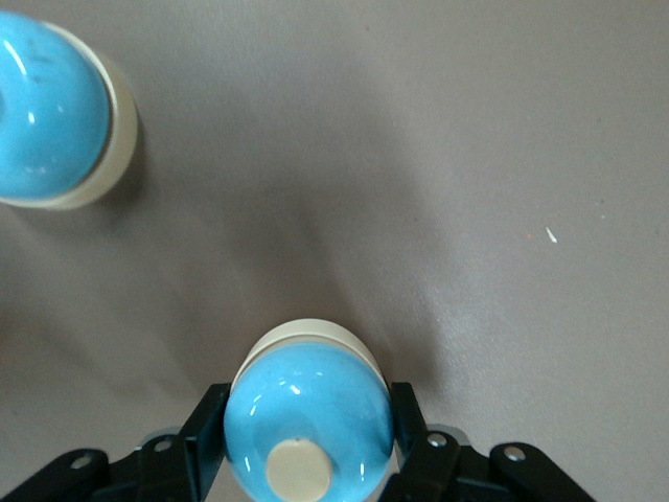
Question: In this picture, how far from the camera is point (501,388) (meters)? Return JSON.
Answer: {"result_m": 0.156}

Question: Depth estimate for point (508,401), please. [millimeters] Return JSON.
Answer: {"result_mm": 157}

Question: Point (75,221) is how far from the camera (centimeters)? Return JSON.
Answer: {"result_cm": 15.3}

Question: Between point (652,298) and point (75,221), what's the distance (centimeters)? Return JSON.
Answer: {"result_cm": 22.3}

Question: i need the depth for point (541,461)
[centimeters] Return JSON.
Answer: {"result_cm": 10.1}

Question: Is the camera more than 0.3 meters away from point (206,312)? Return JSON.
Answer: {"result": false}

